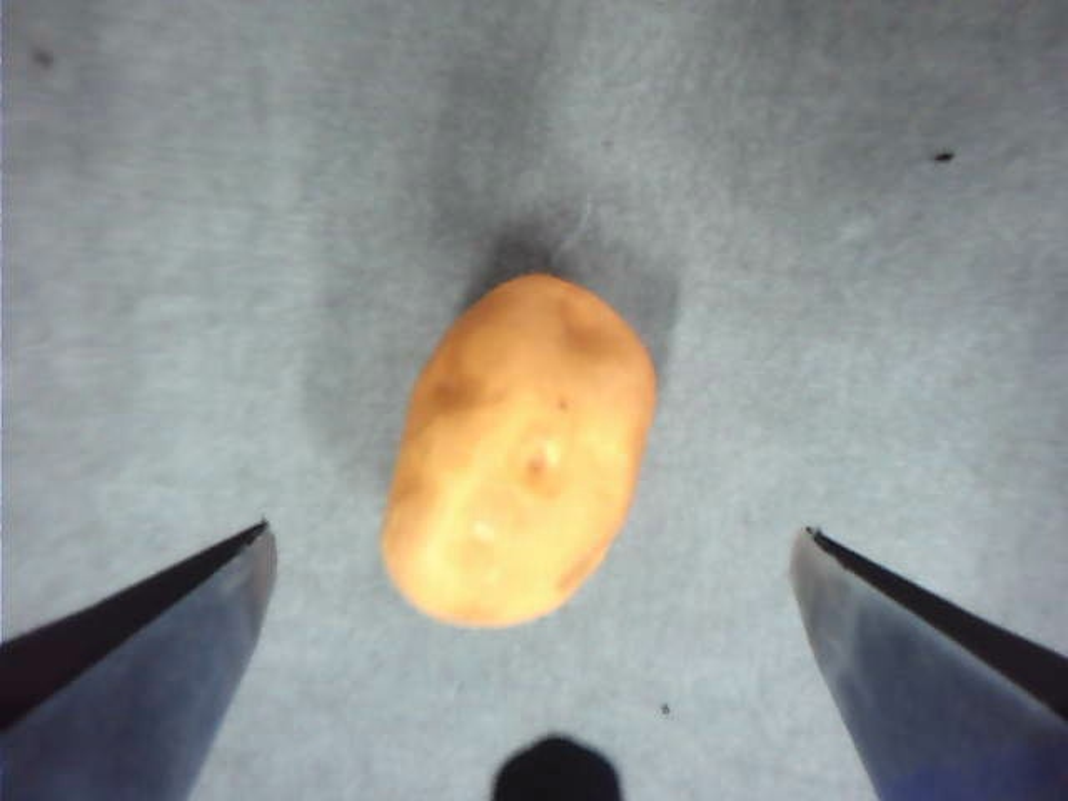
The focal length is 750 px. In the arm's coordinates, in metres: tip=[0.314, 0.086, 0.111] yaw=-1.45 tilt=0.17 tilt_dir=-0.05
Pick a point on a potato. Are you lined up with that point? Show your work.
Potato: pixel (519, 449)
Spot straight below the gripper: (540, 470)
Error right in the picture ~ -0.004 m
Error up in the picture ~ 0.005 m
Picture right, in the arm's axes = (cos(yaw), sin(yaw)) = (cos(-1.45), sin(-1.45)) = (0.121, -0.993)
Picture up, in the arm's axes = (-sin(yaw), cos(yaw)) = (0.993, 0.121)
Move = error right * picture right + error up * picture up = -0.004 * (0.121, -0.993) + 0.005 * (0.993, 0.121) = (0.004, 0.005) m
New position = tip + move = (0.314, 0.086) + (0.004, 0.005) = (0.318, 0.091) m
Length of the move = sqrt(0.004**2 + 0.005**2) = 0.006 m
Lined up (within 0.02 m)? 0.006 < 0.02, so yes
